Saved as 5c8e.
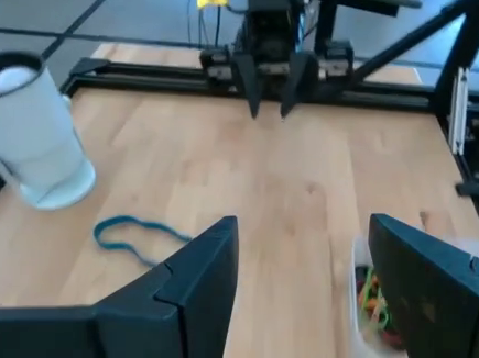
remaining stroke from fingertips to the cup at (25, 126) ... 29.8 centimeters
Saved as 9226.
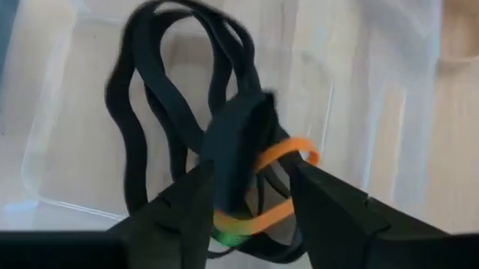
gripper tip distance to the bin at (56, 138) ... 13.0 centimeters
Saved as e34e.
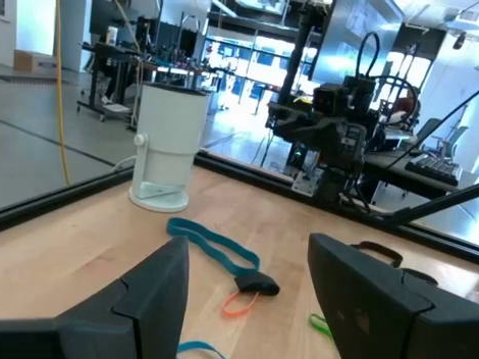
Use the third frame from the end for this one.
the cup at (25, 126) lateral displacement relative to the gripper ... left by 29.2 centimeters
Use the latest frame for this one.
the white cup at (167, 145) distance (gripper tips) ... 40.8 centimeters
